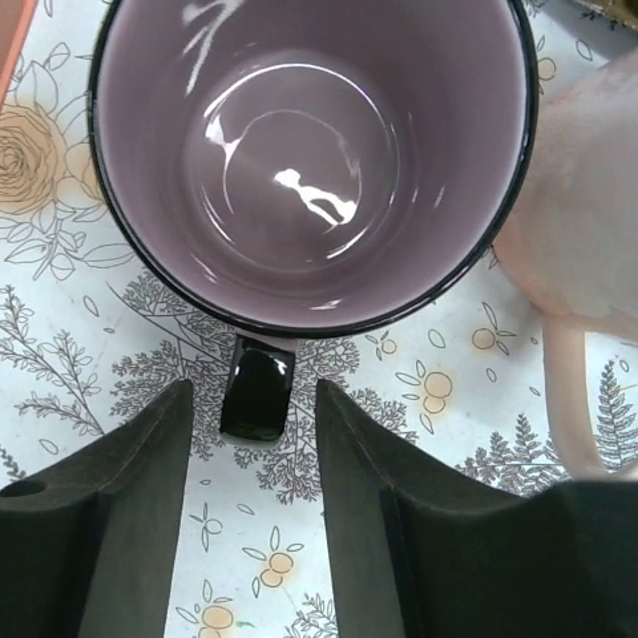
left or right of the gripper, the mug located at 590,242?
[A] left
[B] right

B

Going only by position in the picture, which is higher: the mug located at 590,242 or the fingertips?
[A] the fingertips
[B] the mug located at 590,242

B

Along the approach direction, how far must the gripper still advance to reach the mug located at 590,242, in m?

0.013 m

